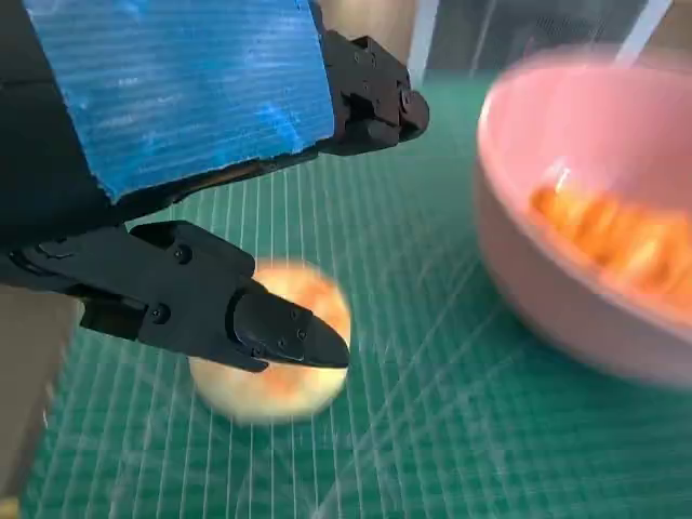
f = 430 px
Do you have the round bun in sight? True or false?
True.
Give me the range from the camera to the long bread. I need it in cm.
I don't see any long bread in this image.
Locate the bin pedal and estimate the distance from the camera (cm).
No bin pedal in view, so I can't say.
